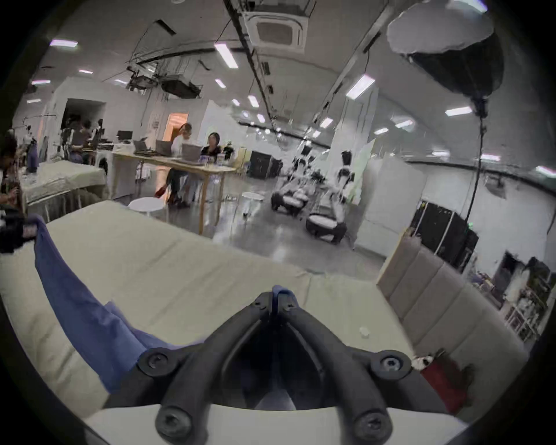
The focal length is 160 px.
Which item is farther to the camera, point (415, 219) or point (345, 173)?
point (415, 219)

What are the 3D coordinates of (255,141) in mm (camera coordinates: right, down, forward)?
(-1087, -3870, 7182)

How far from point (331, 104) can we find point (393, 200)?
5541 millimetres

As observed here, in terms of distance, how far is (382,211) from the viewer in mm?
2506

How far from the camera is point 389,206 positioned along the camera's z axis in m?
2.449

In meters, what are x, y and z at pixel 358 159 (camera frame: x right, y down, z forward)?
(1.810, -1.415, 3.256)

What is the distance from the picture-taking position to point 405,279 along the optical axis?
0.638m

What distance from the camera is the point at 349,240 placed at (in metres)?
3.081

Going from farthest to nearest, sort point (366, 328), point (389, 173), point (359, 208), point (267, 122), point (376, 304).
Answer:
point (267, 122) → point (359, 208) → point (389, 173) → point (376, 304) → point (366, 328)

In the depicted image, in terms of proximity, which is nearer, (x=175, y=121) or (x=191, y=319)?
(x=191, y=319)

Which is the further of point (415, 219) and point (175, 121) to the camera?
point (175, 121)

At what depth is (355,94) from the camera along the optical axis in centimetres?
298.2

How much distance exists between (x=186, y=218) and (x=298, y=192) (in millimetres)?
2434

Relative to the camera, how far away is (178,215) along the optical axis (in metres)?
2.031

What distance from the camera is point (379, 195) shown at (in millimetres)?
2450

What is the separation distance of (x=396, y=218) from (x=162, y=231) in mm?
3252

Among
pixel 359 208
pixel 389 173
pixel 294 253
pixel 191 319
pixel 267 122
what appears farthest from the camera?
pixel 267 122

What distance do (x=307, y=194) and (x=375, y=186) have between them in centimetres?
155.1

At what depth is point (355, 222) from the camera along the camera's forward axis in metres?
2.960

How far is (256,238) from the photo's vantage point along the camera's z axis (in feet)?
7.019

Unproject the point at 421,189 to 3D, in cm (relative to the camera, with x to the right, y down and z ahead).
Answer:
(260.0, -60.6, 220.9)

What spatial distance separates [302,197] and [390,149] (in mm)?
6044

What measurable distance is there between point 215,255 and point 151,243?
1.065ft
